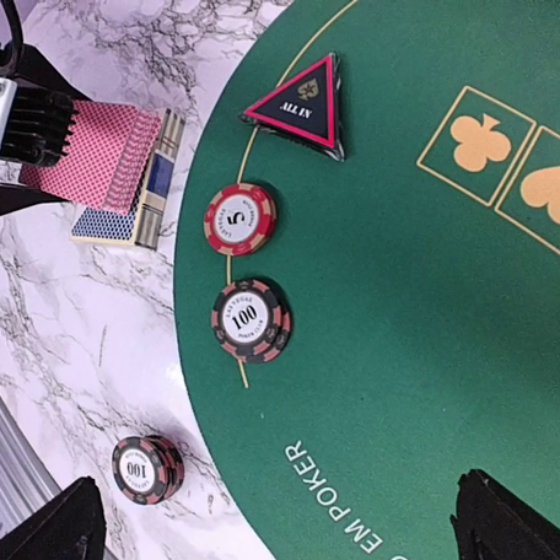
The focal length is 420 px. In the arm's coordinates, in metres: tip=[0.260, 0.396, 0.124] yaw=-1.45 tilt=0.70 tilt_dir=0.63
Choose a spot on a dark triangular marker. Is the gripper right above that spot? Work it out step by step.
Dark triangular marker: at (300, 111)
Where the gripper would land: (367, 428)
Error right in the picture ~ -0.026 m
Error up in the picture ~ 0.166 m
Picture right, in the arm's axes = (cos(yaw), sin(yaw)) = (cos(-1.45), sin(-1.45)) = (0.121, -0.993)
Picture up, in the arm's axes = (-sin(yaw), cos(yaw)) = (0.993, 0.121)
Move = error right * picture right + error up * picture up = -0.026 * (0.121, -0.993) + 0.166 * (0.993, 0.121) = (0.162, 0.046) m
Goal = tip + move = (0.260, 0.396) + (0.162, 0.046) = (0.422, 0.442) m
Distance to move = sqrt(0.162**2 + 0.046**2) = 0.168 m
Lined up (within 0.02 m)? 0.168 >= 0.02, so no
